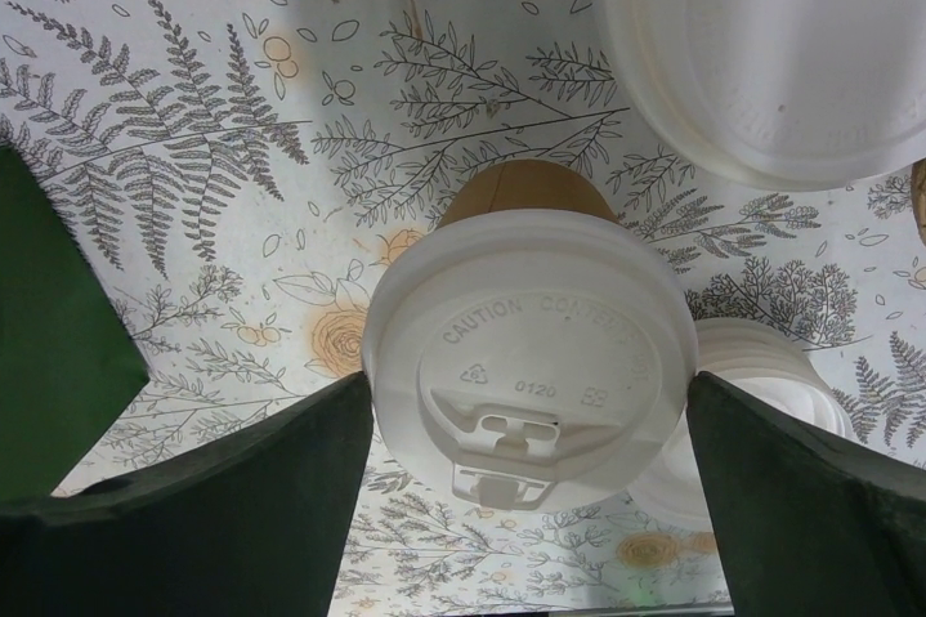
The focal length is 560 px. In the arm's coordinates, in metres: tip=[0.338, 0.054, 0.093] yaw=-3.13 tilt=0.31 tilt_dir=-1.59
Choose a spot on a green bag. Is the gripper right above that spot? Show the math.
Green bag: at (62, 362)
Where the gripper would land: (529, 382)
Error right in the picture: about -0.179 m
Error up in the picture: about -0.032 m (measured in the arm's xy plane; from this camera angle, the point appears above the landing spot)
Picture right, in the arm's axes = (cos(yaw), sin(yaw)) = (cos(-3.13), sin(-3.13)) = (-1.000, -0.012)
Picture up, in the arm's axes = (-sin(yaw), cos(yaw)) = (0.012, -1.000)
Move = error right * picture right + error up * picture up = -0.179 * (-1.000, -0.012) + (-0.032) * (0.012, -1.000) = (0.179, 0.034) m
Goal = tip + move = (0.338, 0.054) + (0.179, 0.034) = (0.517, 0.088) m
Distance to move = sqrt(0.179^2 + 0.034^2) = 0.182 m
Lined up (within 0.02 m)? 0.182 >= 0.02, so no
